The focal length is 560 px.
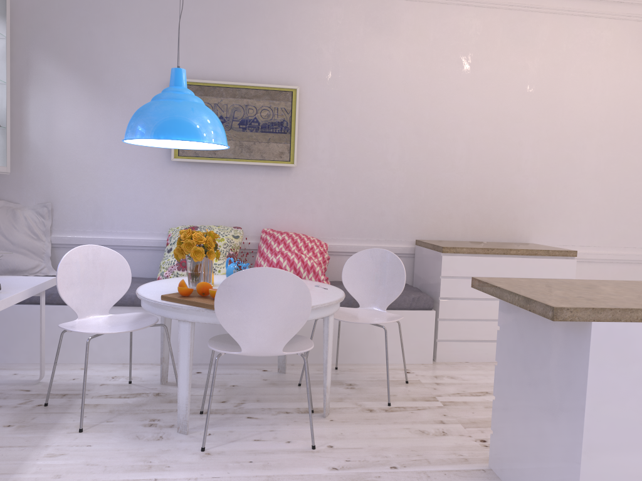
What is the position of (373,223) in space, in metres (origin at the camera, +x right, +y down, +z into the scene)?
(0.43, -0.14, 4.61)

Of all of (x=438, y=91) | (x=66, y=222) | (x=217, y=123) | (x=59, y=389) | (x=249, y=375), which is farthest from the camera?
(x=438, y=91)

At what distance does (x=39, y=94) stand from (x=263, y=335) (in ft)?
9.73

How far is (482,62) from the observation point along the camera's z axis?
4622 mm

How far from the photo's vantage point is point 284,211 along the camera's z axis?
178 inches

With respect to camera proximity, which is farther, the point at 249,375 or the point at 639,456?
the point at 249,375

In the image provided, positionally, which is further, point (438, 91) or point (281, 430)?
point (438, 91)

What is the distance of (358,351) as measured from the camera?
3911mm

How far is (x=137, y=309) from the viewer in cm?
369

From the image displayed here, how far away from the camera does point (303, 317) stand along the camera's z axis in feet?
8.33

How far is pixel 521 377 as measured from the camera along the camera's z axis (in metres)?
2.20

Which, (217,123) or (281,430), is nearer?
(281,430)

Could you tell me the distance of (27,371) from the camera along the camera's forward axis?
11.4 ft

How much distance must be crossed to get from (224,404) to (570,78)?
3885 mm

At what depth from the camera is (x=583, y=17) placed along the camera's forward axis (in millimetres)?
4703

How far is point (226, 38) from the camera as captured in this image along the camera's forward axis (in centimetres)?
434

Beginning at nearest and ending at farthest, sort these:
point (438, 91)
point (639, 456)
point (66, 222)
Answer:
1. point (639, 456)
2. point (66, 222)
3. point (438, 91)

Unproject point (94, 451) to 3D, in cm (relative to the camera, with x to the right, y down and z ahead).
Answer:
(-100, 93, 245)

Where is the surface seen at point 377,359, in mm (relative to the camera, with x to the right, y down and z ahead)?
(397, 845, 3934)

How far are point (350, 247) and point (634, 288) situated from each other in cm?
256

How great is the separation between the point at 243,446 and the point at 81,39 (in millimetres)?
3311

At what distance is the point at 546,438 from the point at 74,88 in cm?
396

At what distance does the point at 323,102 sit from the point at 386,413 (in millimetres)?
2544
